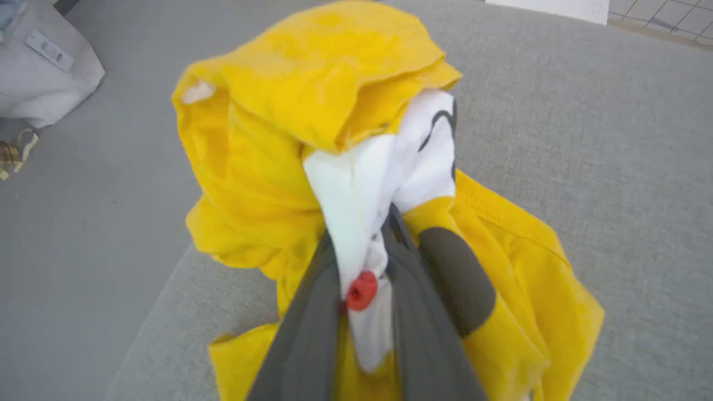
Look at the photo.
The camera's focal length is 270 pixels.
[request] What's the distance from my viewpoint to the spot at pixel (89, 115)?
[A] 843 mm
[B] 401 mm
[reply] [A] 843 mm
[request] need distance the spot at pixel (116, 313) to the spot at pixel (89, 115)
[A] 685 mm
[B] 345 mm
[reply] [A] 685 mm
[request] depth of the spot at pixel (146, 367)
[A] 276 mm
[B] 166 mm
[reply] [B] 166 mm
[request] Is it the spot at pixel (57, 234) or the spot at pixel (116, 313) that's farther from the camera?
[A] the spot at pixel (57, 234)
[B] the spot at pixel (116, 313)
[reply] [A] the spot at pixel (57, 234)
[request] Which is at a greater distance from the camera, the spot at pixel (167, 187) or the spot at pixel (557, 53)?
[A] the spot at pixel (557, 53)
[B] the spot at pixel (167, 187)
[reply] [B] the spot at pixel (167, 187)
